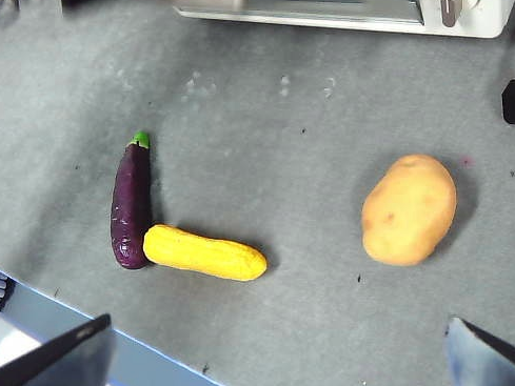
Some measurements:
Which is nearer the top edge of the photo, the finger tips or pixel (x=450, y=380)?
the finger tips

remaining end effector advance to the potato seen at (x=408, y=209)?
~0.219 m

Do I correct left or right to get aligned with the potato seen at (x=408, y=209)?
right

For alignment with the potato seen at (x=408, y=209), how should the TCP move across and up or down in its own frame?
0.094 m right, 0.037 m down

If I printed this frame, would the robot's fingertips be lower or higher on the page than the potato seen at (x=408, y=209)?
lower

